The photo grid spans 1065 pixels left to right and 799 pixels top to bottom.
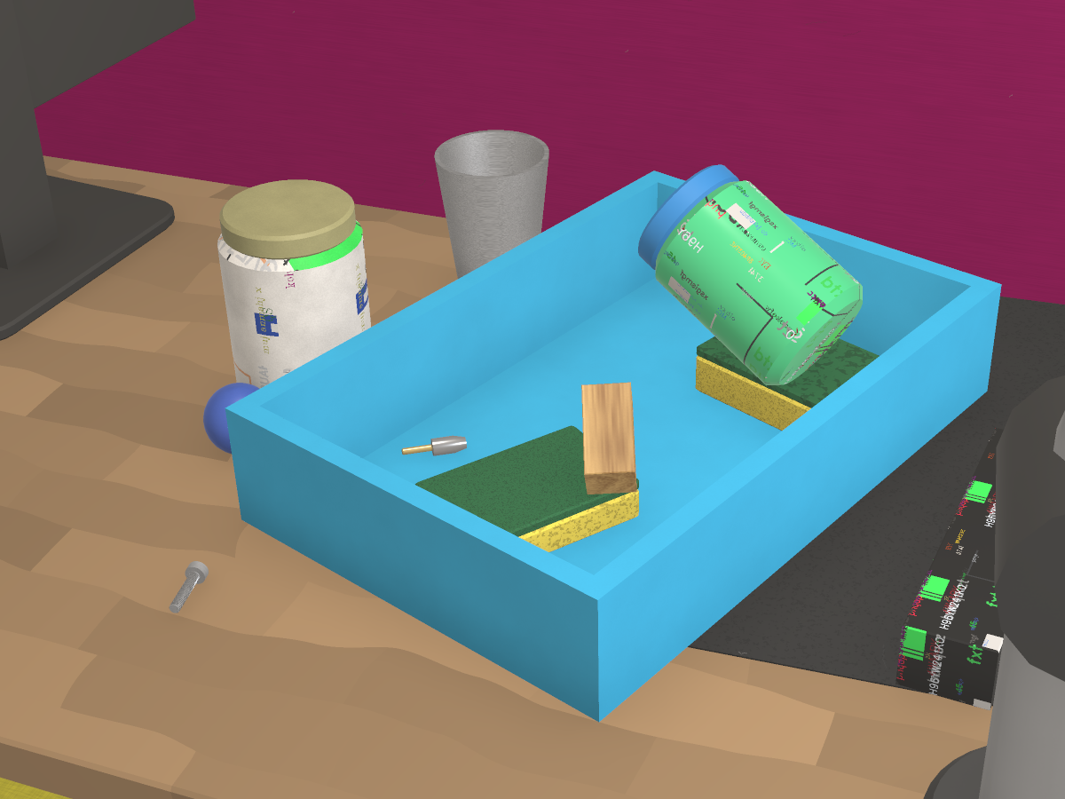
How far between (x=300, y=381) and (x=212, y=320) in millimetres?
235

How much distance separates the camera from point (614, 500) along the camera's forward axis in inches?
37.21

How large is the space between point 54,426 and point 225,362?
11.9cm

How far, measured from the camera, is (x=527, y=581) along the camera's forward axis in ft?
2.69

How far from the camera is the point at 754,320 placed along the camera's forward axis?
96.7 cm

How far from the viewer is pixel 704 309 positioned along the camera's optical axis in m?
0.99

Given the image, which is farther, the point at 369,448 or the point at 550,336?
the point at 550,336

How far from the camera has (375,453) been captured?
40.28 inches

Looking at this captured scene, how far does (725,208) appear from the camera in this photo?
97.9 cm

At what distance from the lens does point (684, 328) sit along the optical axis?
1137mm

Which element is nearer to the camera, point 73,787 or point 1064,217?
point 73,787

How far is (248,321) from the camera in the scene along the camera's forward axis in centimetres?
101.5

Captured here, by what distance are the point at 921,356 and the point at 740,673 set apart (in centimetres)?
22.9

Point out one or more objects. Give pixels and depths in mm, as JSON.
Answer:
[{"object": "block", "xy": [609, 439], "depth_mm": 924}, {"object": "jar", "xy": [749, 274], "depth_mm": 967}]

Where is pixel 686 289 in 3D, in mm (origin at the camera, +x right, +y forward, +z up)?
(88, 992, 63)

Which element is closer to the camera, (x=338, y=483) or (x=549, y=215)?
(x=338, y=483)

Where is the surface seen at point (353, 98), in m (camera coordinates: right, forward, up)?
(-0.159, 1.532, 0.266)

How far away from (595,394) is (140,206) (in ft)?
1.67
